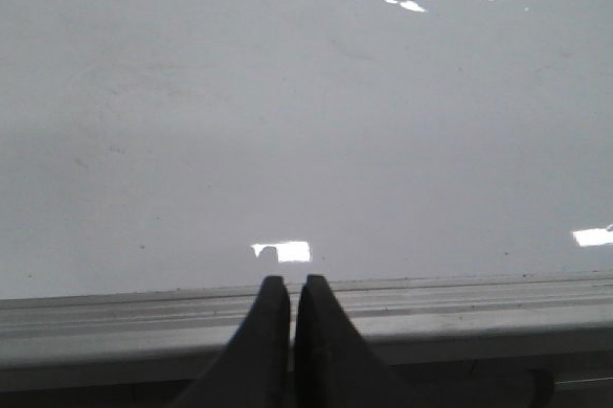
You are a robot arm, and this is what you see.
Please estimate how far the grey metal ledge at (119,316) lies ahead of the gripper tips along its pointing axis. 1.5 inches in the pointing direction.
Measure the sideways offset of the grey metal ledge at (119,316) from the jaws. It comes to 2.1 inches to the left.
